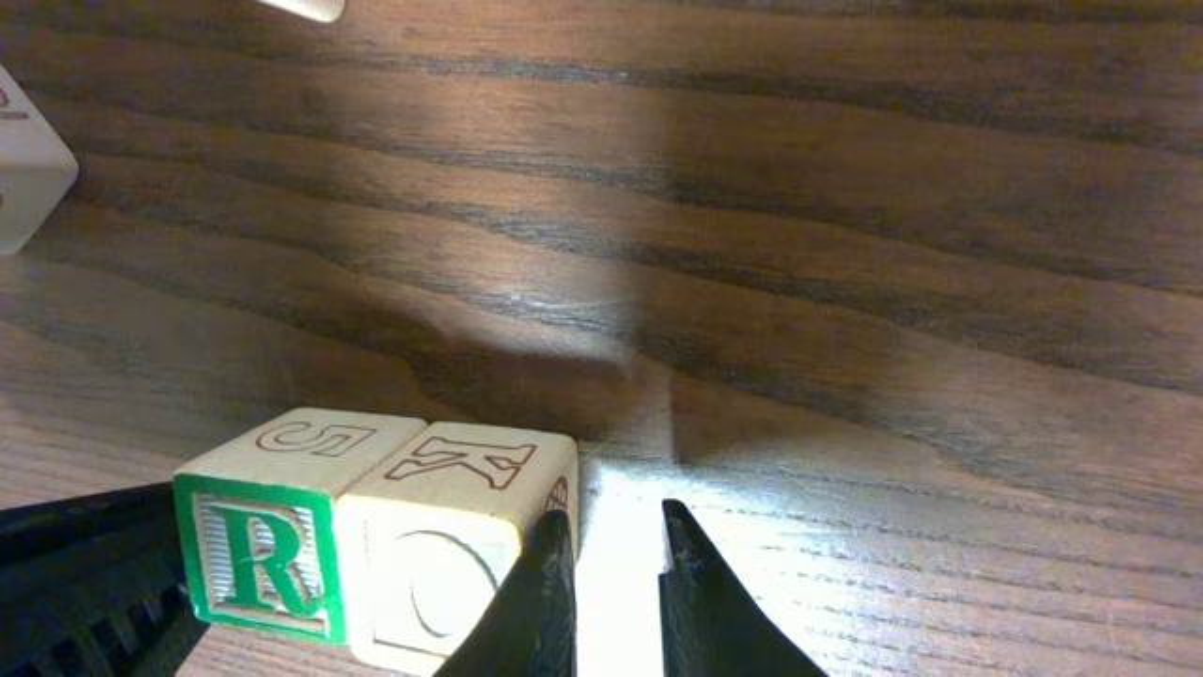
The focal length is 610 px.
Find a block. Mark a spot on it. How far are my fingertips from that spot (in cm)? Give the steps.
Where the fingertips would meet: pixel (594, 559), depth ≈ 9.5 cm
Block: pixel (260, 488), depth ≈ 9.2 cm
Ahead = object depth - fingertip depth = 9.2 - 9.5 = -0.3 cm
Right of the fingertips ≈ -5.1 cm
Down from the fingertips ≈ -1.2 cm
Distance = √(ahead² + right² + down²) = √((-0.3)² + (-5.1)² + (-1.2)²) = 5.2 cm
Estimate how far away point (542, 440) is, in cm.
10.7
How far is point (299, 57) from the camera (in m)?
0.107
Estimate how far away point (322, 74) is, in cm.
10.7
